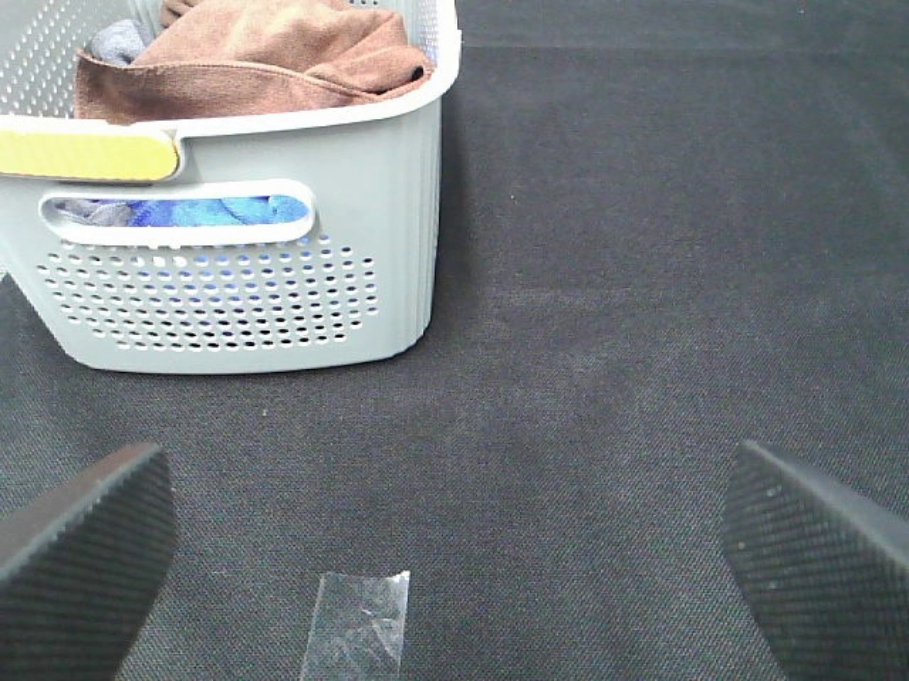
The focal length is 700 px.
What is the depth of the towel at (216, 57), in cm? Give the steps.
True size ≈ 20.7 cm
Opposite edges: (76, 69), (406, 43)
Size in pixels = √((406 - 76)² + (69 - 43)²) = 331 px
Depth = focal length × true size / size in pixels = 700 × 20.7 / 331 = 43.8 cm
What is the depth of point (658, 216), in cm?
53.7
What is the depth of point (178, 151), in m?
0.285
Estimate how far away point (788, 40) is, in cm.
71.6
